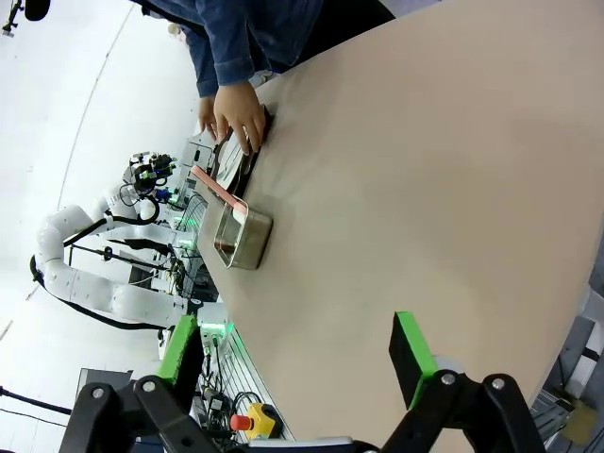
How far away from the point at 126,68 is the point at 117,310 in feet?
15.250

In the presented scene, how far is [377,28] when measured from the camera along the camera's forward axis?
0.482 m

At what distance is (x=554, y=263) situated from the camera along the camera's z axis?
190 millimetres

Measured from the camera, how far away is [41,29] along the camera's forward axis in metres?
3.306

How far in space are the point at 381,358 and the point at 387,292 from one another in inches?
2.60

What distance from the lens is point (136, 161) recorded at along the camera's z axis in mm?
1152

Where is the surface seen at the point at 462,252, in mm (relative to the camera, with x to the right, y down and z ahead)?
(133, 16, 265)

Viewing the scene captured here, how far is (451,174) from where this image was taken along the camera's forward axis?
11.67 inches

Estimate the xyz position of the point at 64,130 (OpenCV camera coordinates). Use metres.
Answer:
(-3.397, -1.459, 3.888)

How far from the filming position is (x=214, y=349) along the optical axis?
107.1 cm

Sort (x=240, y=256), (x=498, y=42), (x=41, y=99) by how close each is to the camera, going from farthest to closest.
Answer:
1. (x=41, y=99)
2. (x=240, y=256)
3. (x=498, y=42)

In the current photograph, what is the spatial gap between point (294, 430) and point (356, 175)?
34.3cm

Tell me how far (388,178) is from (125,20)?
551.2 cm

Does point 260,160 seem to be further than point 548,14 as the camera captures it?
Yes

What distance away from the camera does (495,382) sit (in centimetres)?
8.6

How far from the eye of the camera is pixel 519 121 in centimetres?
23.7

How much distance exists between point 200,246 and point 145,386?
1.107 m

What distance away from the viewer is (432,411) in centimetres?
8.0

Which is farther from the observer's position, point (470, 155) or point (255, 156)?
point (255, 156)

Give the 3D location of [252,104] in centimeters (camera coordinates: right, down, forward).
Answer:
(-11.6, -29.5, 74.0)

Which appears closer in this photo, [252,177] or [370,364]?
[370,364]

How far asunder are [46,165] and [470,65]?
527.7cm

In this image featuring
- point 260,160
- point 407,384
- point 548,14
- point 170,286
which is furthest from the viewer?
point 170,286
